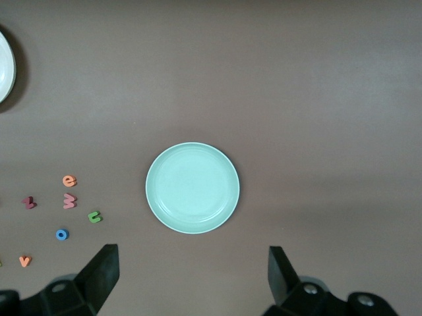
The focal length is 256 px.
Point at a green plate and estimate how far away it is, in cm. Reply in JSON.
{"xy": [192, 188], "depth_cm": 55.7}
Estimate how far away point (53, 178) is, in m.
0.57
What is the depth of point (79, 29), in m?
0.53
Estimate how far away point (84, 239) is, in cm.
58.7
